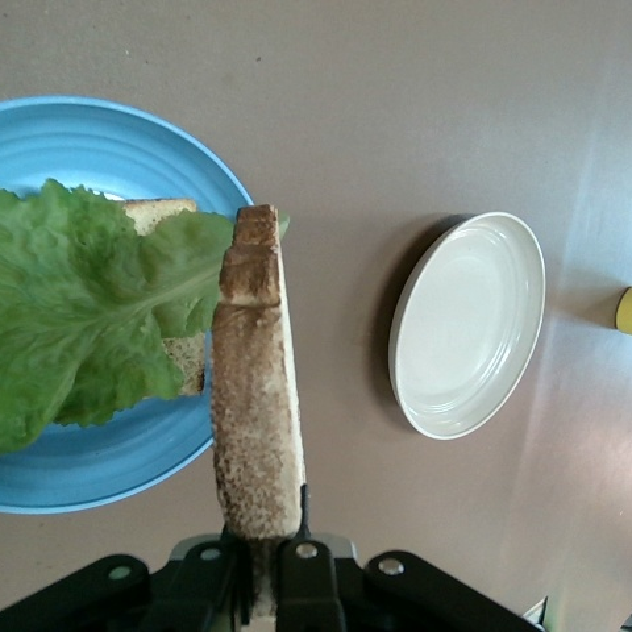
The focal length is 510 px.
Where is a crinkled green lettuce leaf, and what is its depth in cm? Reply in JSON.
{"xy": [37, 308], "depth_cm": 21.7}
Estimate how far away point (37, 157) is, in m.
0.227
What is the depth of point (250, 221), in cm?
15.2
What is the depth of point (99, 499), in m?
0.264
